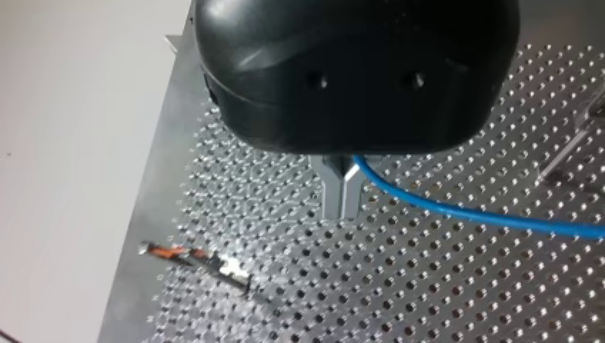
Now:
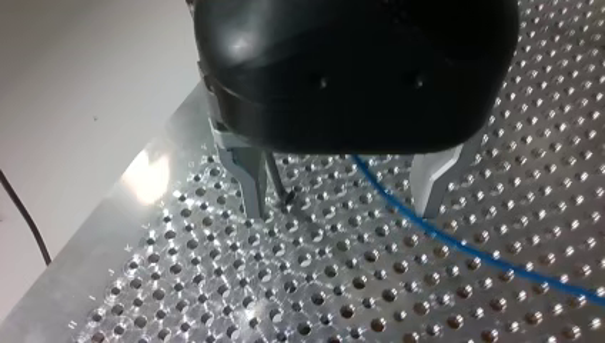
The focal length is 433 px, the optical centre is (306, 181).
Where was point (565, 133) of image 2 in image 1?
[431, 180]
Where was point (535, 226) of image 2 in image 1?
[422, 265]
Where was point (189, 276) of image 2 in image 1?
out of view
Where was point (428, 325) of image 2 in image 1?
out of view
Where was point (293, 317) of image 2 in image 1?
out of view
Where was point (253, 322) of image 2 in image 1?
out of view
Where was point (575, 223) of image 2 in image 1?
[447, 256]
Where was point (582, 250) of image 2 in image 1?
[454, 276]
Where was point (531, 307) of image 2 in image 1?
[428, 328]
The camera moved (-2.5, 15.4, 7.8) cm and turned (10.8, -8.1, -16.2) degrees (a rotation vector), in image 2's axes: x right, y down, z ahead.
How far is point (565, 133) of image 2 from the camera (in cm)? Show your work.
Same point in image 1: (431, 180)
Lens distortion: small
With the camera's turn undone = (431, 180) rotated by (-10.8, 8.1, 16.2) degrees = (487, 311)
Disparity in y = 311 - 133 = 178 px
Pixels from centre = 311 - 181 = 130 px
Depth = (focal length · move down - pixels from centre · move ahead) / disparity = (433 · 15.4 - 130 · 7.8) / 178 = (6668.2 - 1014) / 178 = 5654.2 / 178 = 31.8 cm
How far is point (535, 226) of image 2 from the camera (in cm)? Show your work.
Same point in image 1: (422, 265)
Lens distortion: small
With the camera's turn undone = (422, 265) rotated by (-10.8, 8.1, 16.2) degrees = (456, 402)
Disparity in y = 402 - 226 = 176 px
Pixels from centre = 402 - 181 = 221 px
Depth = (focal length · move down - pixels from centre · move ahead) / disparity = (433 · 15.4 - 221 · 7.8) / 176 = (6668.2 - 1723.8) / 176 = 4944.4 / 176 = 28.1 cm
